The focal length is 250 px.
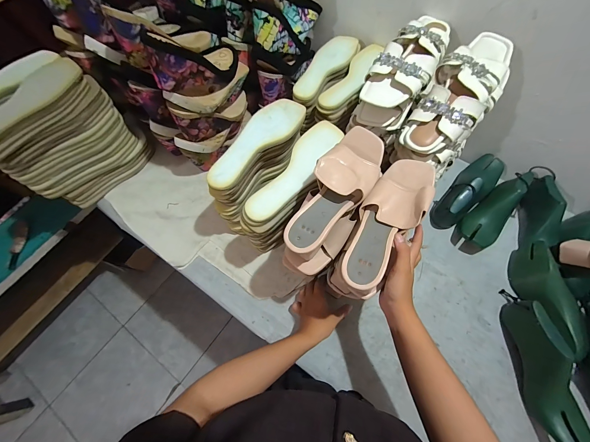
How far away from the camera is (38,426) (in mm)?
1031

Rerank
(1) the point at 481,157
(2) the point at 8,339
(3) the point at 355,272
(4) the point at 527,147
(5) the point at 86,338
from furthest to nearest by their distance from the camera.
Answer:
(5) the point at 86,338 → (2) the point at 8,339 → (1) the point at 481,157 → (4) the point at 527,147 → (3) the point at 355,272

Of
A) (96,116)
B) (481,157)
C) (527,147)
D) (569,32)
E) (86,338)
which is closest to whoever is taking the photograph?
(569,32)

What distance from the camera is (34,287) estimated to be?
103.7 centimetres

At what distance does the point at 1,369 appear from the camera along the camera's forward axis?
3.615 ft

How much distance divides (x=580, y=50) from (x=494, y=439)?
0.63 m

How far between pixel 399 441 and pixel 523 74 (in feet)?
2.19

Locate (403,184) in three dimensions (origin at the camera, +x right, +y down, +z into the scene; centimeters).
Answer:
(17.6, -6.0, 41.3)

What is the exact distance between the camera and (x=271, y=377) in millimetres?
400

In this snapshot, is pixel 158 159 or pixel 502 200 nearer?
pixel 502 200

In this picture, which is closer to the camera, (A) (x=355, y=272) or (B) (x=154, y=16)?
(A) (x=355, y=272)

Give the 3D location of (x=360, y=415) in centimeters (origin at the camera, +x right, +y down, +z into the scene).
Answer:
(6.7, 20.1, 26.2)

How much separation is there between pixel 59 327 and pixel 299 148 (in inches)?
58.03

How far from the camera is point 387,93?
449mm

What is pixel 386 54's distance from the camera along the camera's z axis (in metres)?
0.44

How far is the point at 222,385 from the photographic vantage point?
1.182ft

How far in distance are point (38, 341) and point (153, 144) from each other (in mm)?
1175

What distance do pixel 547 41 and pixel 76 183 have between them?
1.00 metres

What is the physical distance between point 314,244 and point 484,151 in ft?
1.96

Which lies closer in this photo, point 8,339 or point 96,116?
point 96,116

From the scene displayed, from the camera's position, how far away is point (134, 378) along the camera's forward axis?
1.13 meters

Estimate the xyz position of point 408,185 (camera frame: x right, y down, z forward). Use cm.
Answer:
(18.3, -5.7, 41.0)

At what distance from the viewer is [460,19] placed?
19.24 inches
